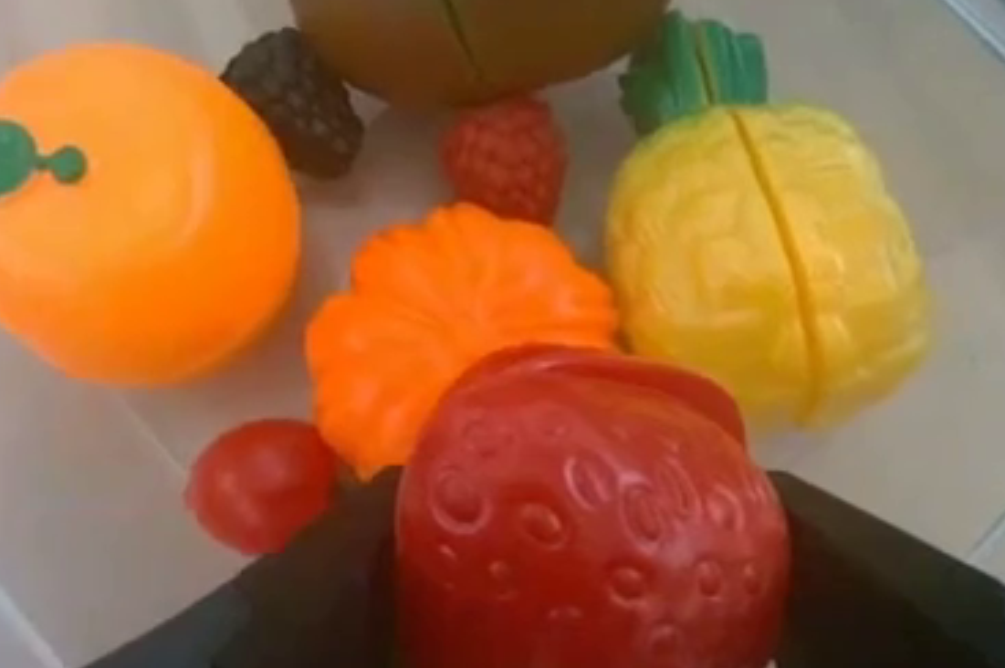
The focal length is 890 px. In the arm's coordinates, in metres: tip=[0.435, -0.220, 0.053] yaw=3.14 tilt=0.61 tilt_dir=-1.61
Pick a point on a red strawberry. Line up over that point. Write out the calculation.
Red strawberry: at (584, 568)
Where the gripper would land: (587, 532)
Error right in the picture ≈ -0.004 m
Error up in the picture ≈ -0.005 m
Picture right, in the arm's axes = (cos(yaw), sin(yaw)) = (cos(3.14), sin(3.14)) = (-1.000, 0.002)
Picture up, in the arm's axes = (-sin(yaw), cos(yaw)) = (-0.002, -1.000)
Move = error right * picture right + error up * picture up = -0.004 * (-1.000, 0.002) + (-0.005) * (-0.002, -1.000) = (0.004, 0.005) m
New position = tip + move = (0.435, -0.220) + (0.004, 0.005) = (0.439, -0.215) m
Length of the move = sqrt(0.004^2 + 0.005^2) = 0.006 m
Lined up before the move (within 0.02 m)? 0.006 < 0.02, so yes
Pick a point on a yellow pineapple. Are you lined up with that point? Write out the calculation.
Yellow pineapple: at (765, 253)
Where the gripper would land: (587, 532)
Error right in the picture ≈ 0.029 m
Error up in the picture ≈ 0.044 m
Picture right, in the arm's axes = (cos(yaw), sin(yaw)) = (cos(3.14), sin(3.14)) = (-1.000, 0.002)
Picture up, in the arm's axes = (-sin(yaw), cos(yaw)) = (-0.002, -1.000)
Move = error right * picture right + error up * picture up = 0.029 * (-1.000, 0.002) + 0.044 * (-0.002, -1.000) = (-0.029, -0.044) m
New position = tip + move = (0.435, -0.220) + (-0.029, -0.044) = (0.406, -0.264) m
Length of the move = sqrt((-0.029)^2 + (-0.044)^2) = 0.053 m
Lined up (within 0.02 m)? 0.053 >= 0.02, so no
